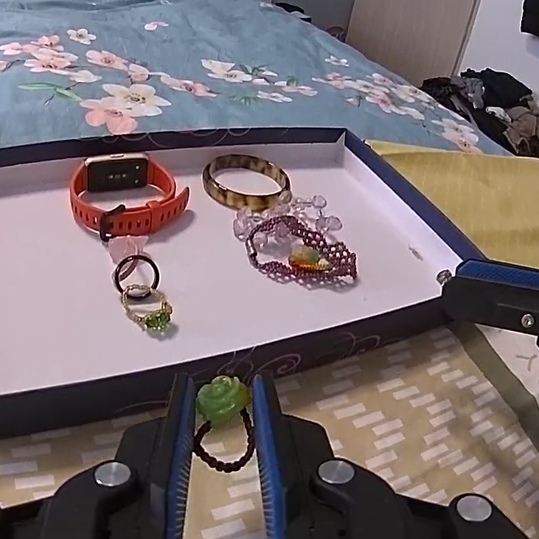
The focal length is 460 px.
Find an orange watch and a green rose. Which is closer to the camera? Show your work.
Orange watch: pixel (107, 173), depth ≈ 28.0 cm
Green rose: pixel (222, 400), depth ≈ 12.6 cm
Comparison: 12.6 < 28.0
Closer to the camera: green rose
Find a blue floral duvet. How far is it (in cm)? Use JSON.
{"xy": [1, 50], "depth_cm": 61.8}
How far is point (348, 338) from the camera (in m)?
0.202
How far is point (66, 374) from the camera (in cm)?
18.8
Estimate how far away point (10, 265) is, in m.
0.230
